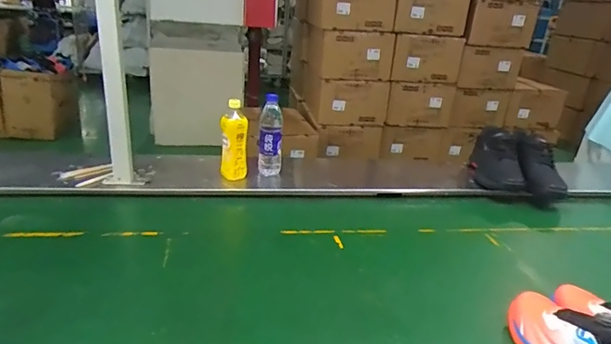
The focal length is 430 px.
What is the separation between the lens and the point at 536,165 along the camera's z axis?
4.297 ft

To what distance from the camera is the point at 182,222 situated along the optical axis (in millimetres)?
1050

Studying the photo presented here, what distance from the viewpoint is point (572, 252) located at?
1.053 metres

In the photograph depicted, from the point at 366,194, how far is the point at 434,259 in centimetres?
31.0

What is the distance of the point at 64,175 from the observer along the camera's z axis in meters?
1.133

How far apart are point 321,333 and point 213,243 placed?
17.21 inches

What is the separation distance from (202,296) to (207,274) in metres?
0.060

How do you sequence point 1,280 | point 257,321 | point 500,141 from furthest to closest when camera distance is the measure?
point 500,141
point 1,280
point 257,321

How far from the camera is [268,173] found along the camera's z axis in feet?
4.137

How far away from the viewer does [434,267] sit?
958mm

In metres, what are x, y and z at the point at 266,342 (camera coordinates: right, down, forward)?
(-0.061, 0.270, 0.685)

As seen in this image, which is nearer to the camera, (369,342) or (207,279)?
(369,342)

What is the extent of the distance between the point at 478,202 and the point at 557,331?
0.679 m

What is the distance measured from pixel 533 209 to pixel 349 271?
2.557ft

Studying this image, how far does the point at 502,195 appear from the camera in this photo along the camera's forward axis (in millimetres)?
1308

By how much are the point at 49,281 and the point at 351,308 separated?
1.965 feet

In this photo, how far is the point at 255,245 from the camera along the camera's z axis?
3.645 ft

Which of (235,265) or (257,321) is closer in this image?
(257,321)

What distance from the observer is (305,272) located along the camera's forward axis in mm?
812

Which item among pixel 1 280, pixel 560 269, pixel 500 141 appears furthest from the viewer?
pixel 500 141

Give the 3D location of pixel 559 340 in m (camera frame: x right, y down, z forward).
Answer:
(0.386, 0.257, 0.658)

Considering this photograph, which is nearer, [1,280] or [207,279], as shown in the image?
[1,280]

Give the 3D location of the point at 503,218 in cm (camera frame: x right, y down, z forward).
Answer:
(57.4, 13.6, 125.7)
